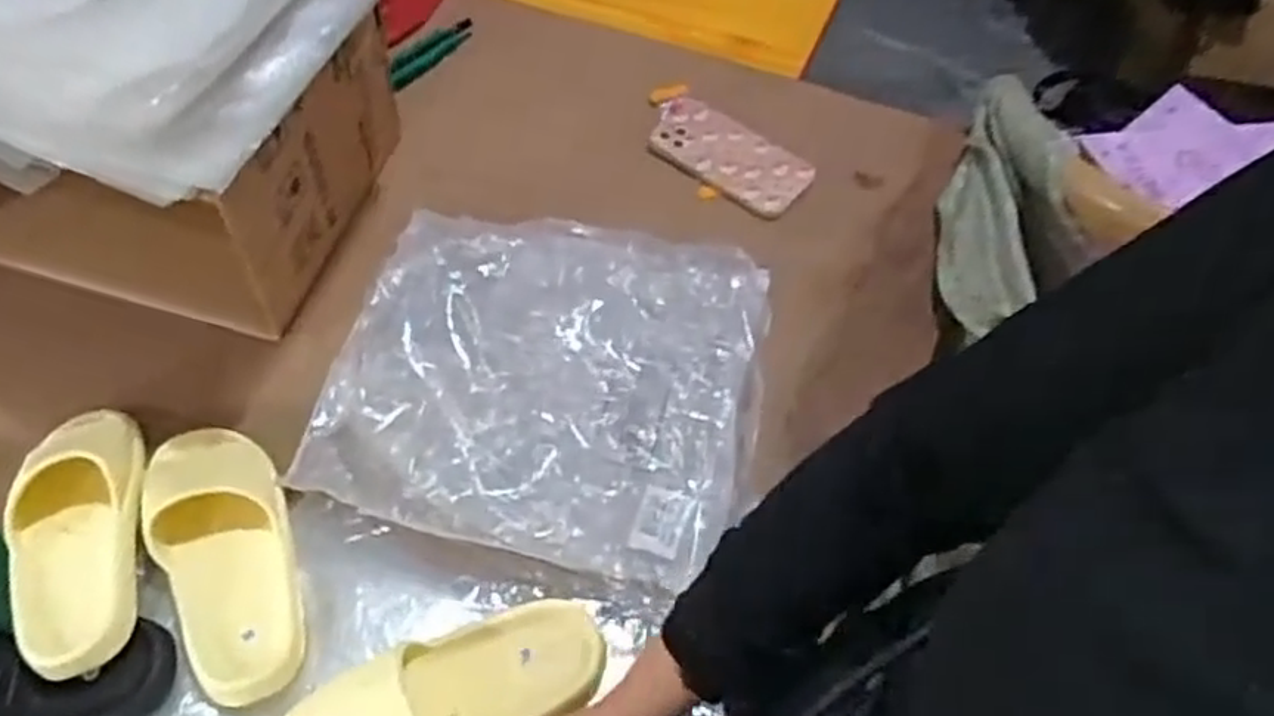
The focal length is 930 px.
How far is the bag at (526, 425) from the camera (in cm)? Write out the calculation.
Endpoints: (335, 358), (748, 456)
Actual size ~ 36.4 cm
Apparent size = sqrt((748 - 335)**2 + (456 - 358)**2) = 424 px
Depth = focal length * actual size / apparent size = 930 * 36.4 / 424 = 79.8 cm
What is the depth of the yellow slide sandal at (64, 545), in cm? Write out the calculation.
Endpoints: (78, 415), (64, 680)
Actual size ~ 20.6 cm
Apparent size = sqrt((78 - 64)**2 + (680 - 415)**2) = 265 px
Depth = focal length * actual size / apparent size = 930 * 20.6 / 265 = 72.3 cm
